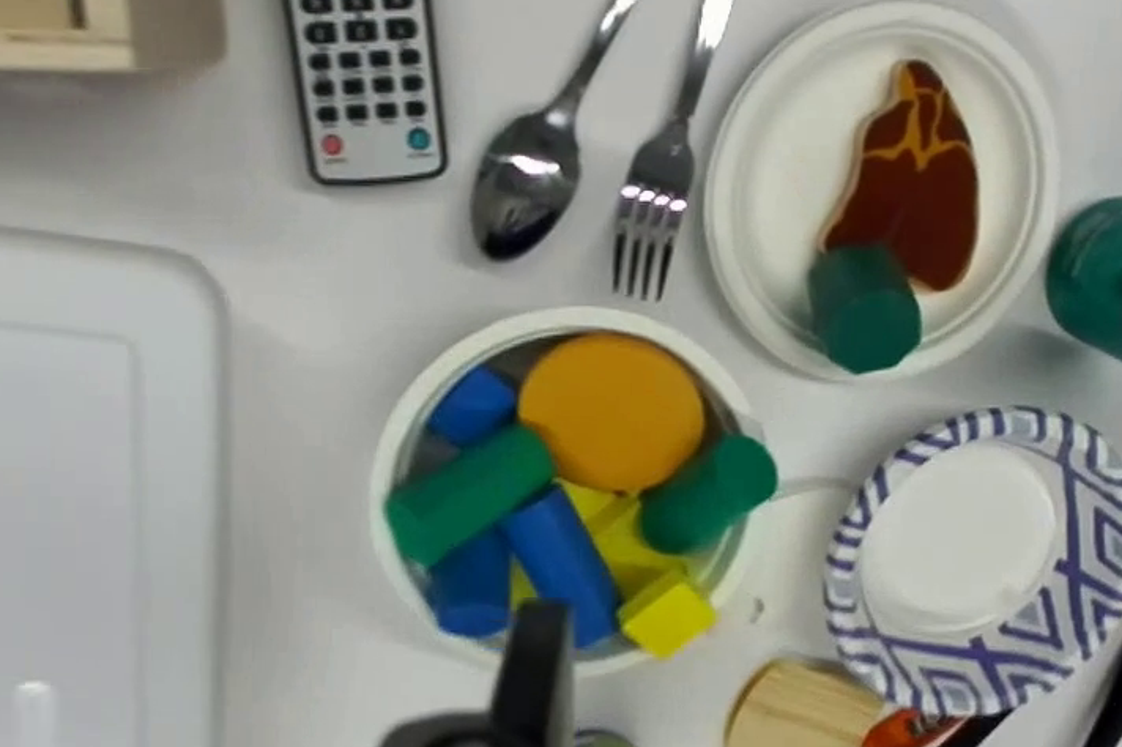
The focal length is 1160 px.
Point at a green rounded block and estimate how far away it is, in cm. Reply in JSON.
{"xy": [694, 506], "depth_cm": 44.4}
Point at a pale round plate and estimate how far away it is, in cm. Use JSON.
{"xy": [813, 93], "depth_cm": 45.6}
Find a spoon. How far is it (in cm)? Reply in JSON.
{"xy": [525, 183], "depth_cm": 43.2}
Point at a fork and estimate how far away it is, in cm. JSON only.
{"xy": [651, 207], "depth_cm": 45.7}
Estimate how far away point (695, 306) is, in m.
0.483
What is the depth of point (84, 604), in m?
0.478
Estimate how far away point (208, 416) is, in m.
0.453
